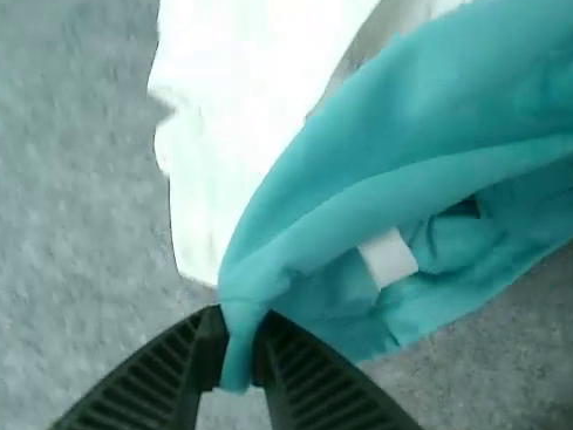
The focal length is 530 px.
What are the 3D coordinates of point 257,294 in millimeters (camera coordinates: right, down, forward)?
(-7, 19, 126)

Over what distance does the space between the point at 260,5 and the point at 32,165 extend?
0.519ft

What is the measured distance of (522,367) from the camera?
226 mm

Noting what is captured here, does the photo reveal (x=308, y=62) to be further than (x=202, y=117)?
No

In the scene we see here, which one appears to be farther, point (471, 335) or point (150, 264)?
point (150, 264)

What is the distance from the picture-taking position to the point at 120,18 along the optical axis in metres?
0.255

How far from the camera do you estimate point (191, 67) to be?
20.3cm

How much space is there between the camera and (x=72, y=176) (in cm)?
26.6

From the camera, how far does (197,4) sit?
19.0cm

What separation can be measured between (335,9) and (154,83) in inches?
3.43

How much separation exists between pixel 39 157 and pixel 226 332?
0.193 meters

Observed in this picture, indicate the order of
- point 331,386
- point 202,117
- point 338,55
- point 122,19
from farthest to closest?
1. point 122,19
2. point 202,117
3. point 338,55
4. point 331,386

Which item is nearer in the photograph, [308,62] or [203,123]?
[308,62]

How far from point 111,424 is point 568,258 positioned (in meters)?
0.198

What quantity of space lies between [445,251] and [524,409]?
8.3 cm

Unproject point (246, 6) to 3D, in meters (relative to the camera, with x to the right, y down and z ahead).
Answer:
(-0.013, -0.070, 0.180)

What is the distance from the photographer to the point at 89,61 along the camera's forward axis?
0.259 metres

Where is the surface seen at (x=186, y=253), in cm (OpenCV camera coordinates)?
(-4.2, 1.6, 22.2)

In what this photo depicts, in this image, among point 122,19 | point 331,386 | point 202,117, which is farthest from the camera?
point 122,19

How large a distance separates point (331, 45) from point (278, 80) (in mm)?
21

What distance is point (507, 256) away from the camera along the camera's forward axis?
20.7 cm

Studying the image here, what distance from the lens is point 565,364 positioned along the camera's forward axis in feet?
0.732

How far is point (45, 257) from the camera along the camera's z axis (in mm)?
271
